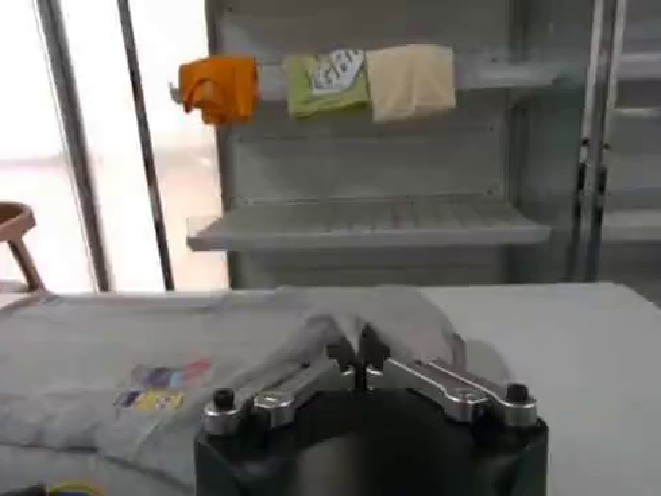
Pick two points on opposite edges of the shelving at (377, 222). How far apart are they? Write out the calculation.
Physical size ≈ 87.4 cm
Endpoints: (208, 226), (529, 219)
Size in the image = √((529 - 208)² + (226 - 219)²) = 321 px
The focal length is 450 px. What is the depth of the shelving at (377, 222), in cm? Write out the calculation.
Depth = focal length × physical size / size in the image = 450 × 87.4 / 321 = 122.5 cm
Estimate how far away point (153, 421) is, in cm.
34.6
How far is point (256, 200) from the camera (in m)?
1.50
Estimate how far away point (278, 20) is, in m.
1.37
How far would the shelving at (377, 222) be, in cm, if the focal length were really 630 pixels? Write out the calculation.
Depth = focal length × physical size / size in the image = 630 × 87.4 / 321 = 171.5 cm
